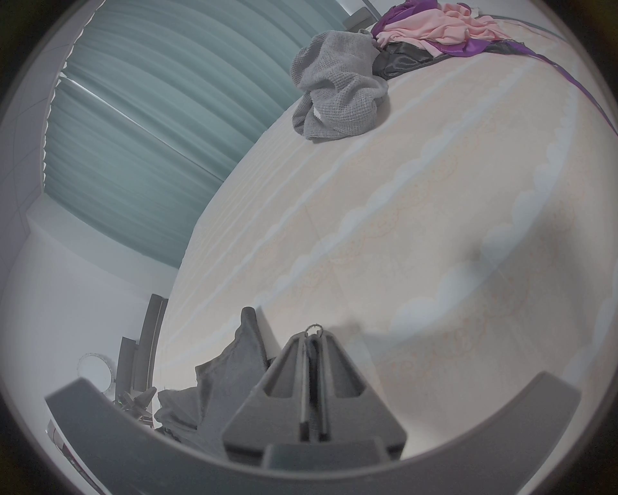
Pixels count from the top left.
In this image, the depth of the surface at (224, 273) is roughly ten inches.
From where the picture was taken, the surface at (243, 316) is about five inches away.
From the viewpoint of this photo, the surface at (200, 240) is twenty-five inches away.
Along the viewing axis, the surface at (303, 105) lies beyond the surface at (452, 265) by seven inches.
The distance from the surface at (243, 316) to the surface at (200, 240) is twenty-six inches.
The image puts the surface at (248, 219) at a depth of eleven inches.
